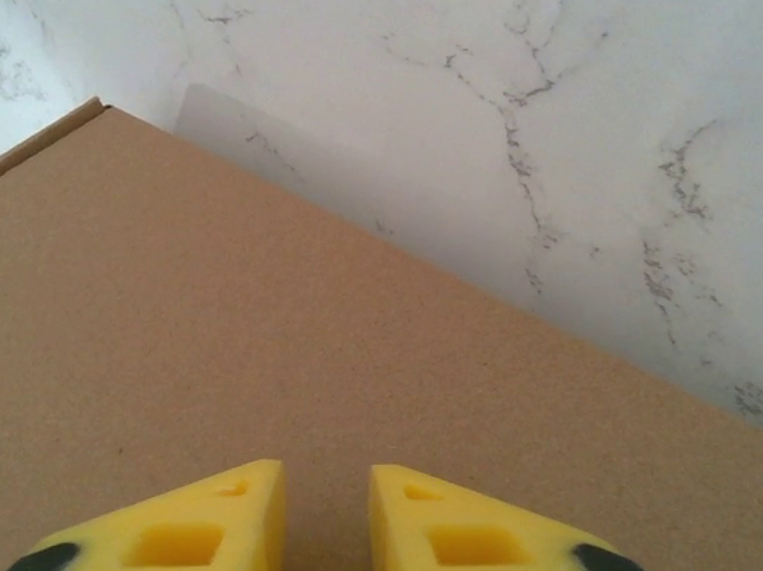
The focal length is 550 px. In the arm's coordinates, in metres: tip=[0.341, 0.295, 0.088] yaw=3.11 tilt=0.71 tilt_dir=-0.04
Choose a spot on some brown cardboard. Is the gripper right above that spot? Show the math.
Brown cardboard: at (119, 320)
Where the gripper would land: (411, 416)
Gap right in the picture ≈ -0.070 m
Gap up in the picture ≈ 0.006 m
Picture right, in the arm's axes = (cos(yaw), sin(yaw)) = (cos(3.11), sin(3.11)) = (-1.000, 0.032)
Picture up, in the arm's axes = (-sin(yaw), cos(yaw)) = (-0.032, -1.000)
Move = gap right × picture right + gap up × picture up = -0.070 × (-1.000, 0.032) + 0.006 × (-0.032, -1.000) = (0.070, -0.008) m
Goal = tip + move = (0.341, 0.295) + (0.070, -0.008) = (0.411, 0.287) m
Length of the move = √(0.070² + (-0.008)²) = 0.070 m
Lined up (within 0.02 m)? 0.070 ≥ 0.02, so no
